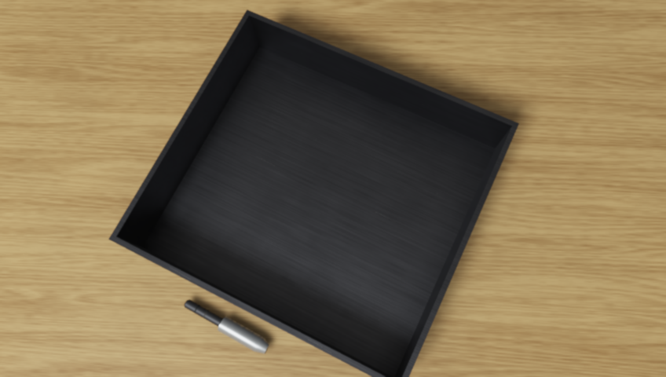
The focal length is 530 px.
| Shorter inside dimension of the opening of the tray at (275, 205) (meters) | 0.180 |
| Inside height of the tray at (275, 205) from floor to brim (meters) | 0.044 |
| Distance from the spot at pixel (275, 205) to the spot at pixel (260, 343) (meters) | 0.098 |
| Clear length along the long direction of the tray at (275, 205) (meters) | 0.201 |
